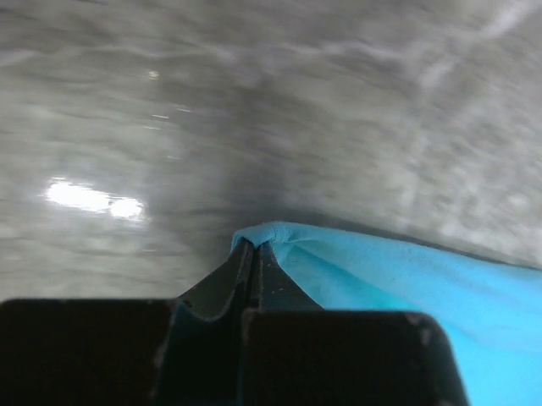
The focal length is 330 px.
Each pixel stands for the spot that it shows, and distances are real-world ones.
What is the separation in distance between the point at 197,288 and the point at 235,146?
0.080 m

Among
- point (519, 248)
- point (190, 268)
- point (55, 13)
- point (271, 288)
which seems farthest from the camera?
point (519, 248)

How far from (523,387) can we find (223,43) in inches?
11.80

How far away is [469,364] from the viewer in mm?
221

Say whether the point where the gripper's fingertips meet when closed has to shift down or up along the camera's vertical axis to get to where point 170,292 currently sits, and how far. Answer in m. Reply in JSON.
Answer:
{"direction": "down", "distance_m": 0.027}

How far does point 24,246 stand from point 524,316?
28.2 centimetres

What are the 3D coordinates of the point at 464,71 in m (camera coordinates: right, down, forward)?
(0.096, -0.066, 0.162)

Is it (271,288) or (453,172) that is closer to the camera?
(271,288)

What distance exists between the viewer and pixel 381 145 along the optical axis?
16.6 cm

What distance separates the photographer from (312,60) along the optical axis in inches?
5.71

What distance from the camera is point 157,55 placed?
132 millimetres

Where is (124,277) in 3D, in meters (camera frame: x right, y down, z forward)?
(-0.071, 0.035, 0.161)

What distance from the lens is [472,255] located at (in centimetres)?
20.3

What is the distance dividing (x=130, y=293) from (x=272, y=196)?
86mm

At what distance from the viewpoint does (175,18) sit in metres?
0.129

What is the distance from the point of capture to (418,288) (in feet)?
0.615

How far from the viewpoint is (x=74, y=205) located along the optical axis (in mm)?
145

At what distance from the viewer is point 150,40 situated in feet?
0.426

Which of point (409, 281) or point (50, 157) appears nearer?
point (50, 157)

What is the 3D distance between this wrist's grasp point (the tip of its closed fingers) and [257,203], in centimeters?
2.3

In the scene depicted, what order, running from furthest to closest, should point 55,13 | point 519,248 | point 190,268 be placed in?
1. point 519,248
2. point 190,268
3. point 55,13

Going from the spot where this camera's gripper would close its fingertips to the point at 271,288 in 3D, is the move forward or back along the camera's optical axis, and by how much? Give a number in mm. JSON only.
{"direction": "back", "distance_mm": 61}

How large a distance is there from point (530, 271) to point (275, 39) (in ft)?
0.711

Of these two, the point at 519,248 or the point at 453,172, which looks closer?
the point at 453,172

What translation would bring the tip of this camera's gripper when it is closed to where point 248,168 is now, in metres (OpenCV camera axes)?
(-0.004, -0.035, 0.006)

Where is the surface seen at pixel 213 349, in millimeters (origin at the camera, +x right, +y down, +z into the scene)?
(-9, 22, 50)

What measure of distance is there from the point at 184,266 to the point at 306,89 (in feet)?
0.339
